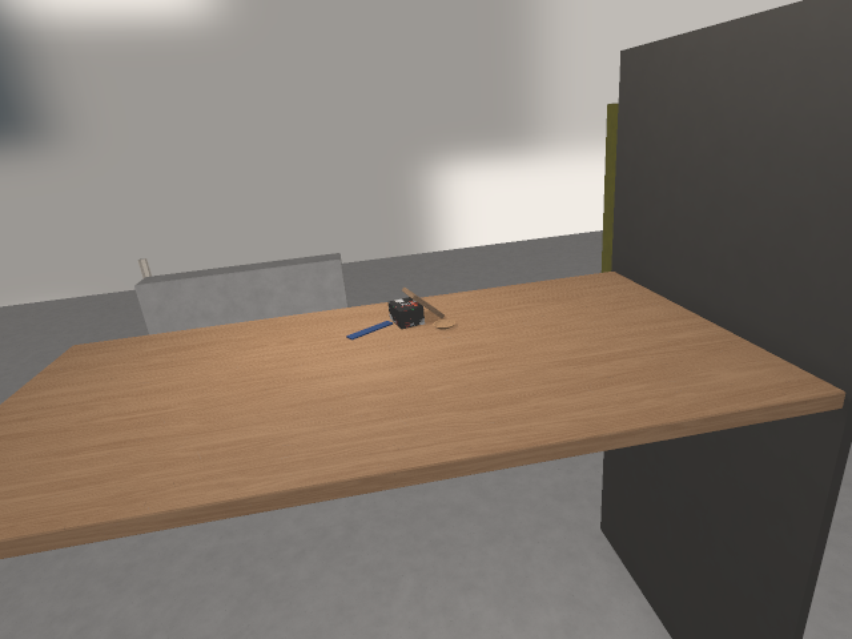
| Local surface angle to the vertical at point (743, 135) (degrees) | 0 |
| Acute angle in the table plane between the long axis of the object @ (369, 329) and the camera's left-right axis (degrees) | 41 |
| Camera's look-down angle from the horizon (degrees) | 21 |
